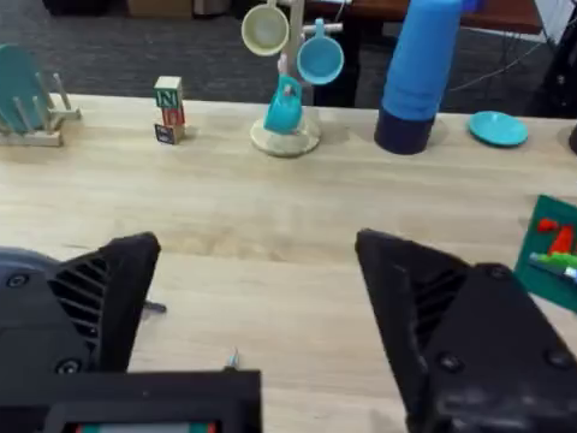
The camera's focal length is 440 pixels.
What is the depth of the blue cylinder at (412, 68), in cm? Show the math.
Real size ~ 7.2 cm
Edge pixels: (390, 60), (447, 81)
Size in pixels = sqrt((447 - 390)**2 + (81 - 60)**2) = 61 px
Depth = focal length * real size / size in pixels = 440 * 7.2 / 61 = 51.9 cm
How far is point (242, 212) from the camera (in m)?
0.524
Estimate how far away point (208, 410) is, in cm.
9.2
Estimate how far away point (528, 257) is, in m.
0.465
